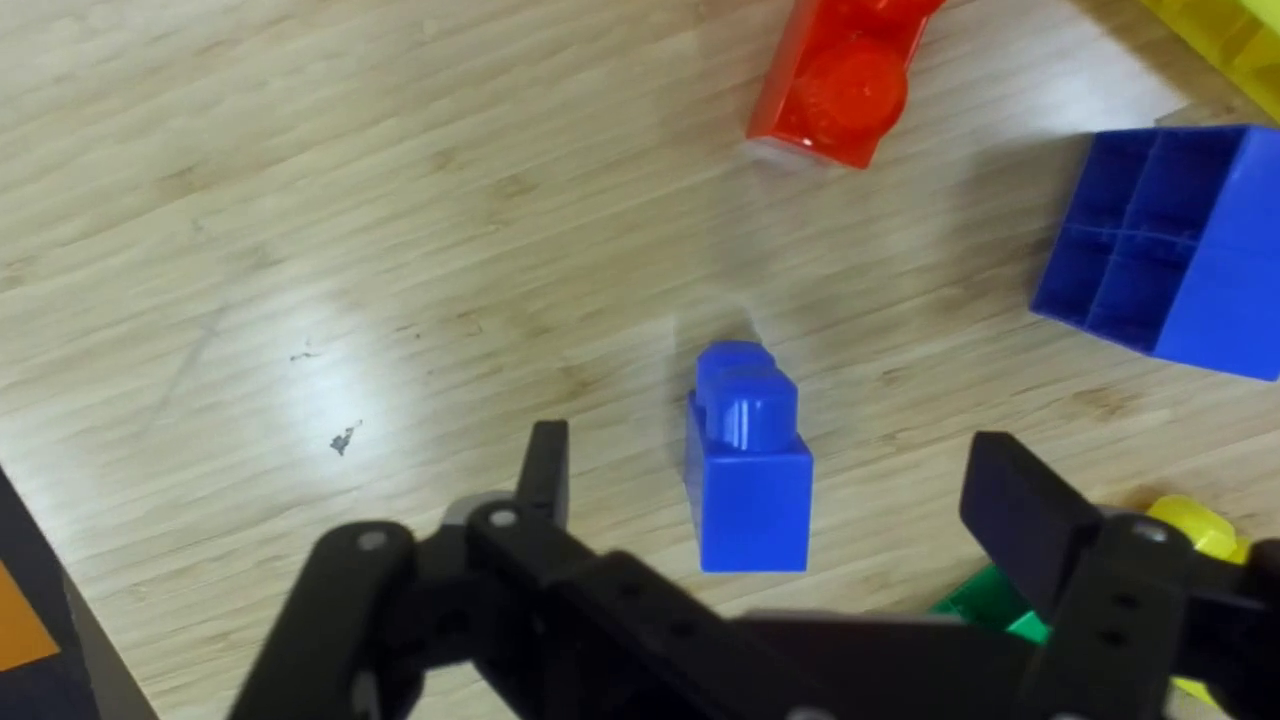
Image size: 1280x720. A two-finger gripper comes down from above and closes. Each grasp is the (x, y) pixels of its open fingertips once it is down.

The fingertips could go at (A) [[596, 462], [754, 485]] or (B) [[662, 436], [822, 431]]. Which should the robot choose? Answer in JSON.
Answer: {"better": "B", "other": "finger_hits_object"}

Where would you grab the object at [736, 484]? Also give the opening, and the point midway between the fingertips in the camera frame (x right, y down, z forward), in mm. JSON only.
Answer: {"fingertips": [[661, 445], [823, 445]], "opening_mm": 53, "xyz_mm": [34, 27, 239]}

